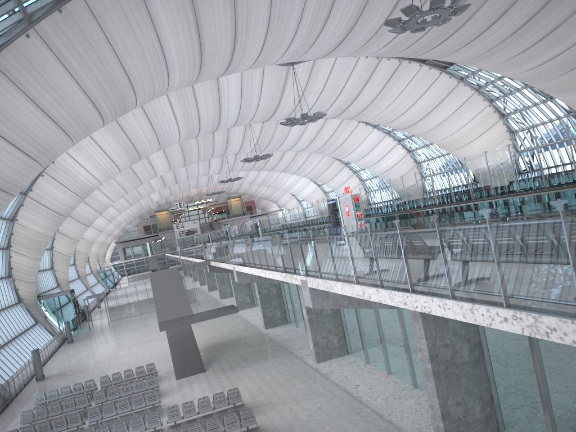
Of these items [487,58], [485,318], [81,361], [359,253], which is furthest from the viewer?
[487,58]

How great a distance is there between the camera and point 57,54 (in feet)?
71.5

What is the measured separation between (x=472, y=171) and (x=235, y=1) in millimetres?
15607

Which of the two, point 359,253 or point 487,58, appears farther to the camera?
point 487,58

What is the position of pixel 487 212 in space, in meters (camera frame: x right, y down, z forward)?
(2.08, -0.03, 5.20)

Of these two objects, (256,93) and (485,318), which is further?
(256,93)

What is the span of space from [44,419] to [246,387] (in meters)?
9.13

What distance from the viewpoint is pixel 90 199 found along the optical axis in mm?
57900

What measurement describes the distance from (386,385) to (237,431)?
552 cm

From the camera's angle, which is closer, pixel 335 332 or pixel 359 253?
pixel 359 253

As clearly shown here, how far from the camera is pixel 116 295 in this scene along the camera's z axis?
47725 mm

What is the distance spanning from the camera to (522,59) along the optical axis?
118ft

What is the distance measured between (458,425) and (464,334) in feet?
7.46

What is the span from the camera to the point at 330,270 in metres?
10.1

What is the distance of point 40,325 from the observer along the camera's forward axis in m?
42.2

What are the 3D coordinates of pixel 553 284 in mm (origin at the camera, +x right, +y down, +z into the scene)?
(2412, 627, 4537)

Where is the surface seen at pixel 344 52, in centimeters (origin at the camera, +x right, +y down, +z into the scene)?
(391, -1132, 3455)

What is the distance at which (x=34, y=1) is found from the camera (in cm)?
1933

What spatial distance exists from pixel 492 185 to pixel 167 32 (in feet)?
57.1

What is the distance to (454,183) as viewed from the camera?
52.2 ft

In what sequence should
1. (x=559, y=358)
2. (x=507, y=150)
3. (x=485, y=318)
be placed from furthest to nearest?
(x=507, y=150), (x=559, y=358), (x=485, y=318)

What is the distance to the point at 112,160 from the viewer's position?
42.4 meters

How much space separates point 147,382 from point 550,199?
17813 mm
